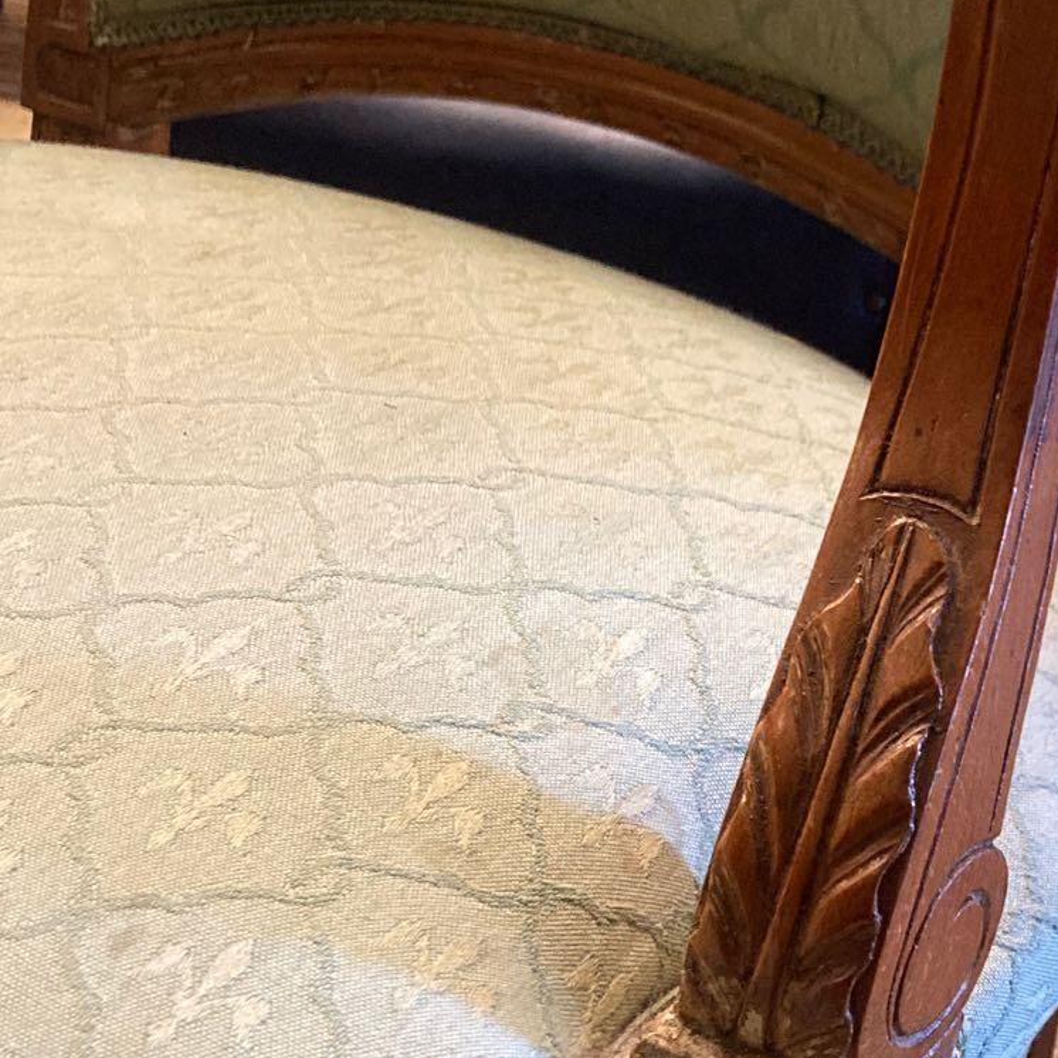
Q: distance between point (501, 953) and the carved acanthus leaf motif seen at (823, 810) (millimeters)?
69 mm.
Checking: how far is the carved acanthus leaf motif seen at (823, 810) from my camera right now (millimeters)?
678 mm.
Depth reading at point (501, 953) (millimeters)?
690 mm.
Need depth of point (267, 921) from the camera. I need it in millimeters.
685 mm.
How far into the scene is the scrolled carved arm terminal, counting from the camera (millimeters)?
665 mm.
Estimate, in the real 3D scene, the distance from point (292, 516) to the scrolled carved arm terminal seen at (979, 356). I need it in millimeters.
192 mm.
